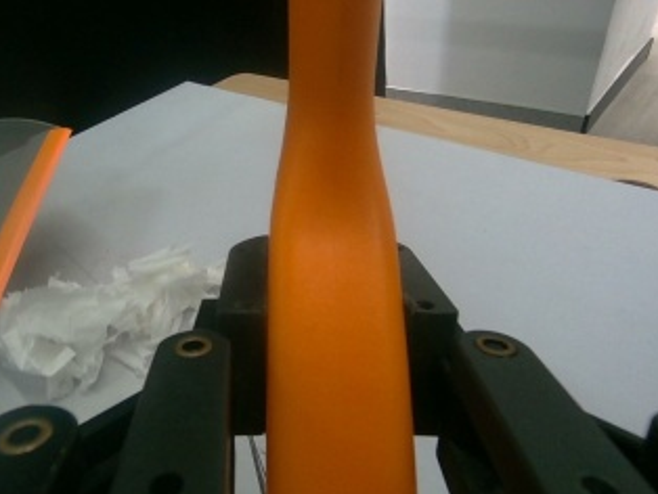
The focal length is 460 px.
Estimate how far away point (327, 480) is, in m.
0.063
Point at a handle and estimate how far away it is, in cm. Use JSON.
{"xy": [336, 312], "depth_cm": 7.4}
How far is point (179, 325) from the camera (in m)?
0.284
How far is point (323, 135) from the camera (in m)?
0.088
